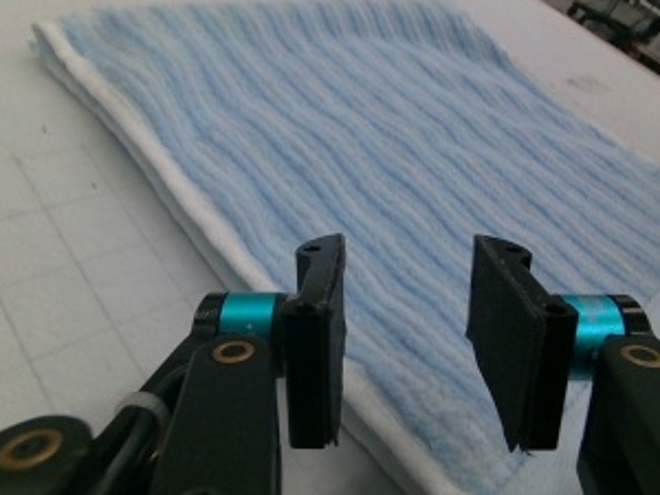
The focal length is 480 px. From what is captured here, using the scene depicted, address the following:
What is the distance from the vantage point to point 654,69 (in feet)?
8.959

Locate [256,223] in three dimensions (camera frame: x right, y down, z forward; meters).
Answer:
(-0.025, -0.008, 0.168)

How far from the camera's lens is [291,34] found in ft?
0.879

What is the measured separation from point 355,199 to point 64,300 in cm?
10.7

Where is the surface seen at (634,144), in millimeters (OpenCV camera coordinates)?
(213, -72, 319)

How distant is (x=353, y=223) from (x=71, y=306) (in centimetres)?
9.6

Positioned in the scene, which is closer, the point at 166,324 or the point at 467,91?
the point at 166,324

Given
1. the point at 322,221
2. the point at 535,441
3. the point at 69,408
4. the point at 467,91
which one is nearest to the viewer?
the point at 535,441

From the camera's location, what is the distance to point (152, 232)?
0.153m

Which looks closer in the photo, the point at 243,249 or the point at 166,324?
the point at 166,324

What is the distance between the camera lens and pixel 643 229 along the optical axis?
233mm

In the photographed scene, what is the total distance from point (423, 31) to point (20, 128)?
235 millimetres

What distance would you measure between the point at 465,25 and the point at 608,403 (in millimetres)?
304

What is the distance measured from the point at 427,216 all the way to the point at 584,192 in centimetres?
10.6

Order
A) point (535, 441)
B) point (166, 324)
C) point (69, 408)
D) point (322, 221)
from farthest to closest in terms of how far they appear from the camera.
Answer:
point (322, 221), point (166, 324), point (69, 408), point (535, 441)

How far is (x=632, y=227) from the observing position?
23.2cm

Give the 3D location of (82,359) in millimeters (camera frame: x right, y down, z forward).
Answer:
(-61, 28, 121)

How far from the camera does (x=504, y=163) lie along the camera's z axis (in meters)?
0.244

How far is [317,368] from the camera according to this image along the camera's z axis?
0.074m

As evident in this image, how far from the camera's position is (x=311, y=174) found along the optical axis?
0.193 meters

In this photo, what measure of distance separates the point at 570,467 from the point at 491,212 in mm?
111

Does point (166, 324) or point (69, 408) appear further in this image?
point (166, 324)

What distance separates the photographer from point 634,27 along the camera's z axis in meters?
2.771
